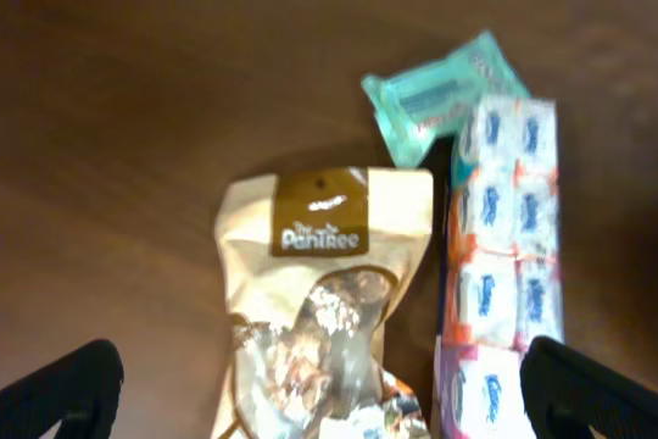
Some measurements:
Under 27 cm from my fingertips to the tan Pantree snack bag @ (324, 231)?

Yep.

From where this photo was taken, how far away is the mint wipes pack? Answer in a sentence.

It's roughly 30.0 cm from the lens.

Is the mint wipes pack to the gripper's left or to its right? Tell me briefly.

My answer: right.

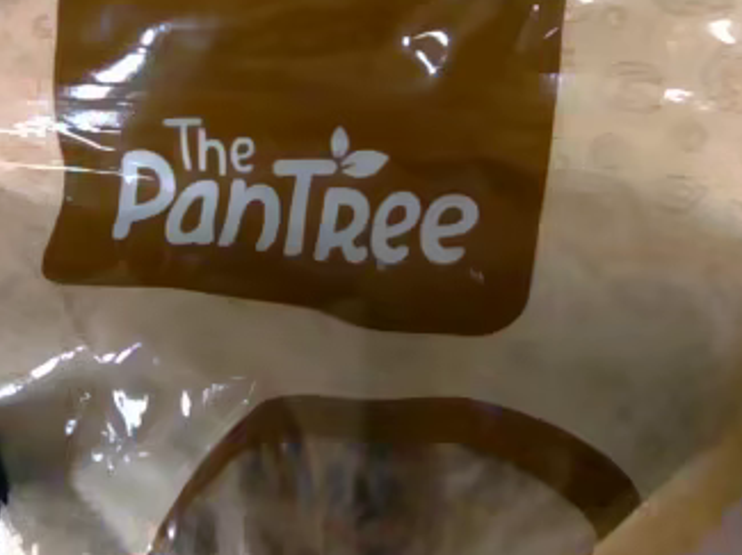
Under 2 cm from my fingertips to the tan Pantree snack bag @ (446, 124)?

Nope.

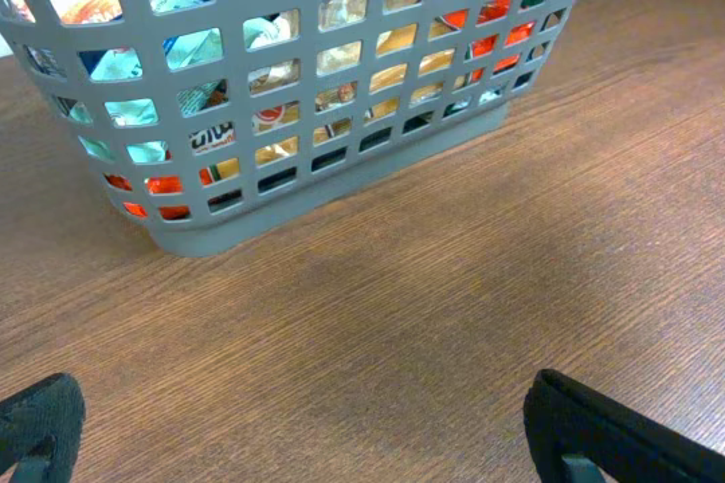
Under 10 cm from my fingertips to the basket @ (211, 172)?

Nope.

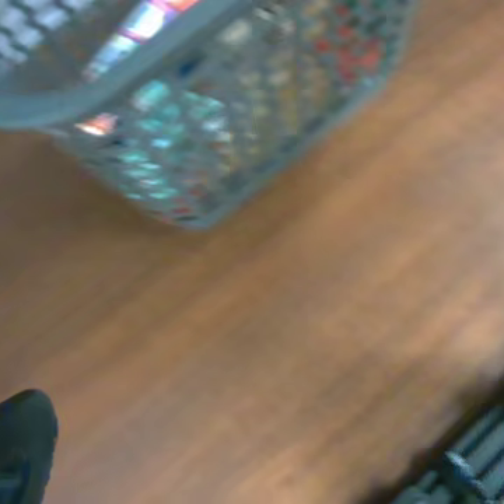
Under 10 cm from my fingertips to the basket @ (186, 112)?

Nope.

